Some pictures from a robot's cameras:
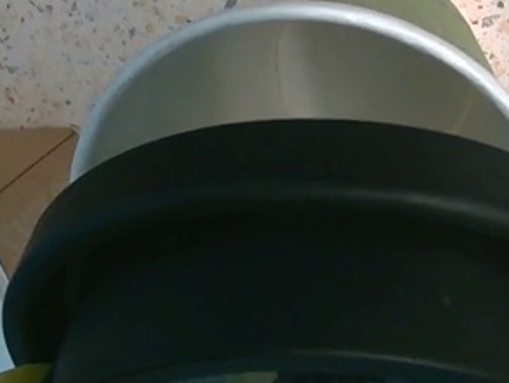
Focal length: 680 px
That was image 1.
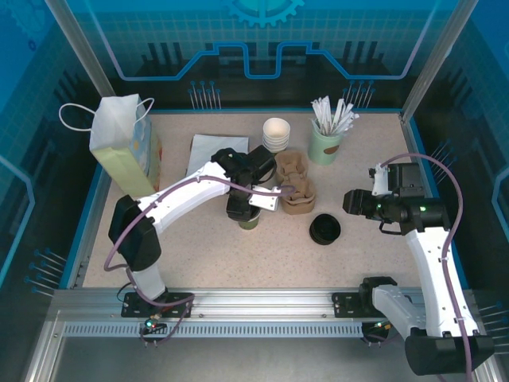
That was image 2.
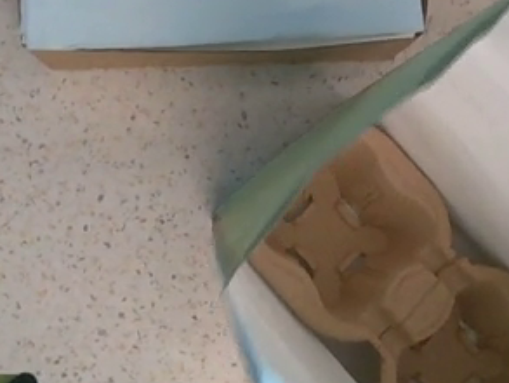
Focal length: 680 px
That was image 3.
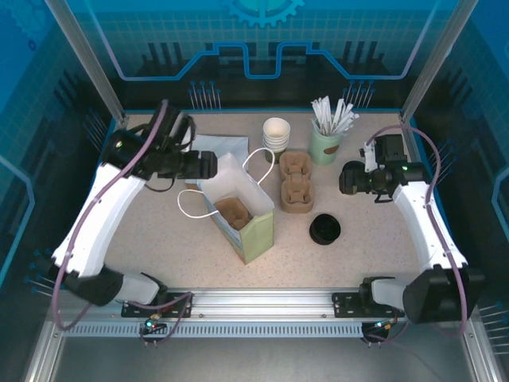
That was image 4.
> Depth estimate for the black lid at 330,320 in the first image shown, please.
5.8 cm
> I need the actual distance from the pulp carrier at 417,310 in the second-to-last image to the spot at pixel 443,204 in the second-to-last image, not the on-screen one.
6.1 cm
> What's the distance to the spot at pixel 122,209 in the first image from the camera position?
6.7 cm
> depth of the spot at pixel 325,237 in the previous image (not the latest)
39.7 cm
